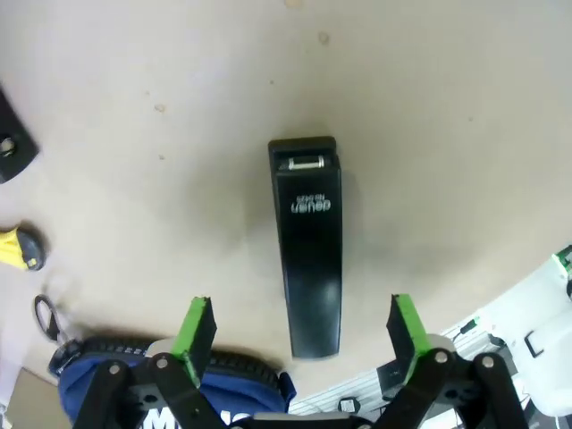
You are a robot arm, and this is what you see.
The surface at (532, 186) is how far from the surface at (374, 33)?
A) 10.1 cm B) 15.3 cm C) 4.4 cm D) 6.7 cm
B

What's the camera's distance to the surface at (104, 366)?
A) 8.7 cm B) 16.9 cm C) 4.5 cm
A

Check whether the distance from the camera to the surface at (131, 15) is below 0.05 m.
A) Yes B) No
B

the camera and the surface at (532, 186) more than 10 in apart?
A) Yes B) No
B

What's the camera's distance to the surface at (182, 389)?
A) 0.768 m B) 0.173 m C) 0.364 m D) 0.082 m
D

